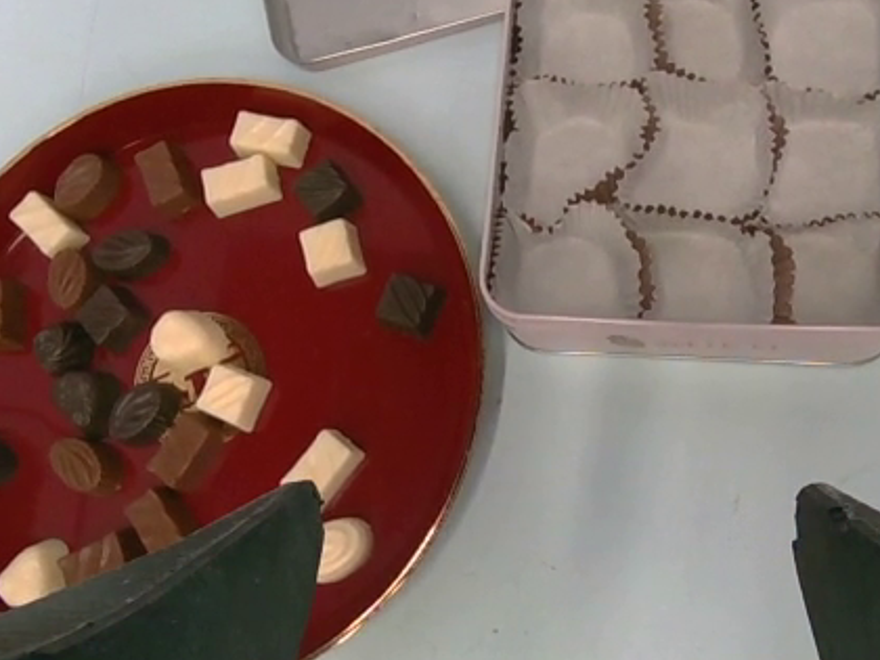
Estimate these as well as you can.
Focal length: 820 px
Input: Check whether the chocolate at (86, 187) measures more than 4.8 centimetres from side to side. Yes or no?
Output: no
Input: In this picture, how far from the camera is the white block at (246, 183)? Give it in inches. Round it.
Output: 16
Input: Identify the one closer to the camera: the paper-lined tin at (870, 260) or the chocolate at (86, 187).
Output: paper-lined tin
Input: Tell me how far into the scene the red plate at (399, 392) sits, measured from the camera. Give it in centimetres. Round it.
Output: 39
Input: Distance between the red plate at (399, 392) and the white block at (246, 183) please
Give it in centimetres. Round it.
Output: 13
